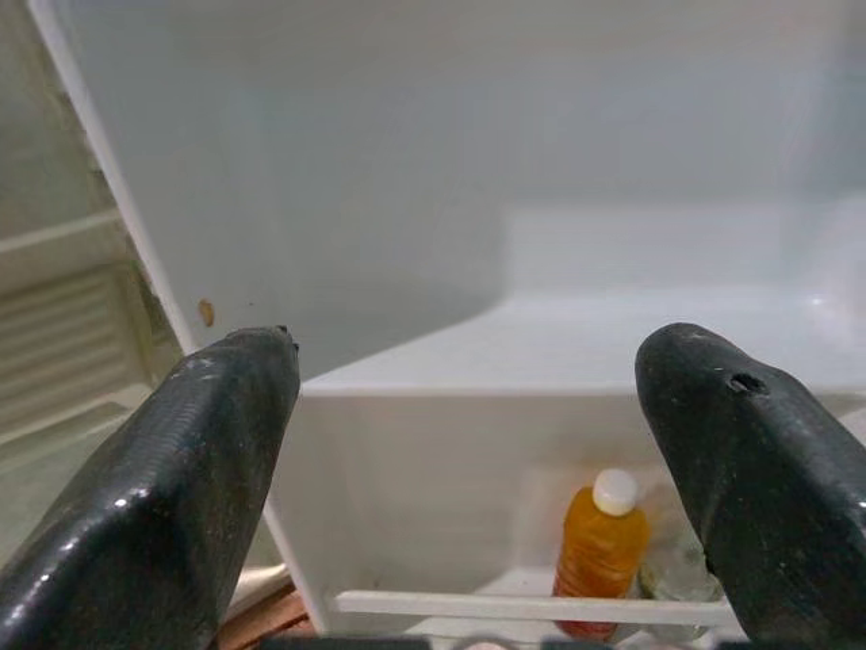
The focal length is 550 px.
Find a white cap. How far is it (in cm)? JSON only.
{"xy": [614, 488], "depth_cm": 39.1}
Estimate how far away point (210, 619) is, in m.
0.07
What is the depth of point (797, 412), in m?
0.07
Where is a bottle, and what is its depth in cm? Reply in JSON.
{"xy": [605, 531], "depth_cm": 40.2}
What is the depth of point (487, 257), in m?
0.31
